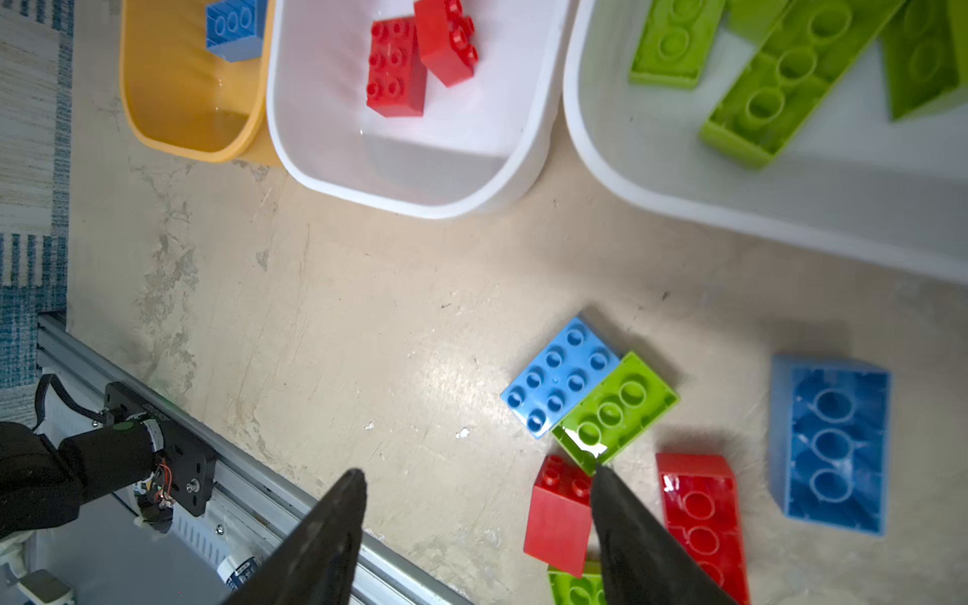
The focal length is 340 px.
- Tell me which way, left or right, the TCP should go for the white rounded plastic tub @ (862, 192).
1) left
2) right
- 2)
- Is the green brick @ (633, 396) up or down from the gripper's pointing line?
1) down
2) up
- 1)
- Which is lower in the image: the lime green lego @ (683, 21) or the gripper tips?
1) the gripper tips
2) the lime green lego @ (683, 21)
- 1)
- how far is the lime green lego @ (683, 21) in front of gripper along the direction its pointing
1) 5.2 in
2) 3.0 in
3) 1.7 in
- 1)
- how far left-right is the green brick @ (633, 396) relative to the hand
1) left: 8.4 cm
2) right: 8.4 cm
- 2)
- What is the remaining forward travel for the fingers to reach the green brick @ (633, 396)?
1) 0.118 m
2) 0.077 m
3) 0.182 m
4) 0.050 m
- 2)
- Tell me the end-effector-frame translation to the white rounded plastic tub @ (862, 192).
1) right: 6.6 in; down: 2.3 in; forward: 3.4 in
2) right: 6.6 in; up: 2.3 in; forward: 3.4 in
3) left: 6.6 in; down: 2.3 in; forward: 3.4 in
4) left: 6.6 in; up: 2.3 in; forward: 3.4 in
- 2)
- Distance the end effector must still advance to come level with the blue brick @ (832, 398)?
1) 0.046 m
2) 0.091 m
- 1)
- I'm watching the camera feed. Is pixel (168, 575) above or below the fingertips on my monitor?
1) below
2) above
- 1)
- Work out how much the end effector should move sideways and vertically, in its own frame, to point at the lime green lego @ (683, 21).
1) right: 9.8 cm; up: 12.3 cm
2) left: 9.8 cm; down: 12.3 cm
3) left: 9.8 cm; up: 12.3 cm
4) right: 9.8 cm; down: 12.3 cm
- 1)
